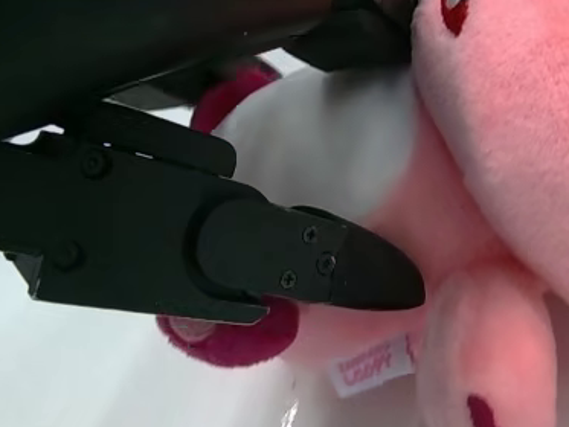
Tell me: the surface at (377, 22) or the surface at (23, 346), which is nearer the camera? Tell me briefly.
The surface at (377, 22), by the look of it.
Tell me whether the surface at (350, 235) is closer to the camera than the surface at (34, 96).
nope
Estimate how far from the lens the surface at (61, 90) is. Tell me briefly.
Approximately 6.5 cm.
